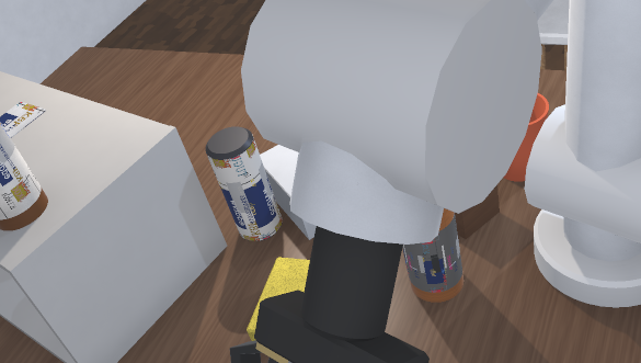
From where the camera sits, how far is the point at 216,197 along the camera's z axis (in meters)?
0.882

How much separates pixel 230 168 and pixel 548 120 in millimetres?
315

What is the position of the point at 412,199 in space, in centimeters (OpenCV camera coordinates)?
(4.1, 0.8, 31.8)

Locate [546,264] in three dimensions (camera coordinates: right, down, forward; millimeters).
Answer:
(209, 77, 667)

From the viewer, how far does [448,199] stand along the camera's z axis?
1.010 ft

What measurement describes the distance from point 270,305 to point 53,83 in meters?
0.978

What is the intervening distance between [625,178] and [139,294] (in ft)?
1.543

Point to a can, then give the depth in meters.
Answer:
(244,183), 0.745 meters

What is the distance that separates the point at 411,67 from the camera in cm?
27.7

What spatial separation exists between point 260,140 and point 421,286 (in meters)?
0.357

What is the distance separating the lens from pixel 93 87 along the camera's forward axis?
1.170 m

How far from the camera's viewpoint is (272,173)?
31.69 inches

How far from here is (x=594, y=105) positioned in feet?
1.799

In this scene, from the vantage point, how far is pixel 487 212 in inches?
29.39

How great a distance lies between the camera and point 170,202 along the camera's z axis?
0.721 meters
